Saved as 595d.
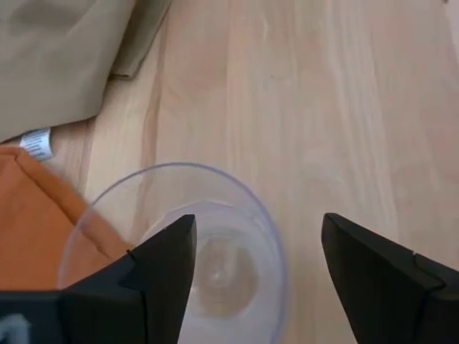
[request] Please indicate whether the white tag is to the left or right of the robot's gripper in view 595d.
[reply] Left.
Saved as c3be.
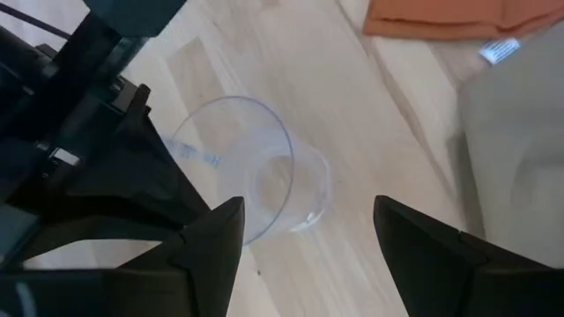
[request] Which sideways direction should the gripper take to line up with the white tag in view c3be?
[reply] Right.
